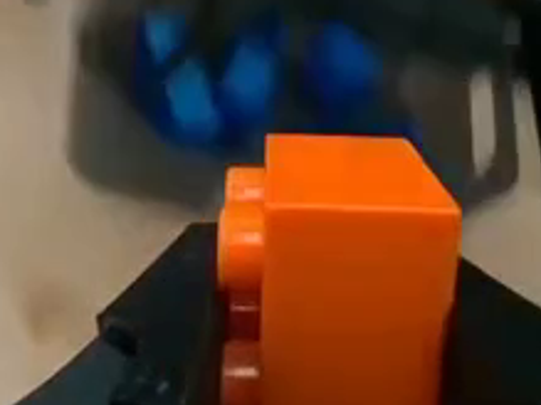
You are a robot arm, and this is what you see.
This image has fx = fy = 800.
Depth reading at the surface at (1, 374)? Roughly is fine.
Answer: 305 millimeters
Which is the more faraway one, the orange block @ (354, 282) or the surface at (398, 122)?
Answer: the surface at (398, 122)
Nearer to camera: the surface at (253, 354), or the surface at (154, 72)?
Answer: the surface at (253, 354)
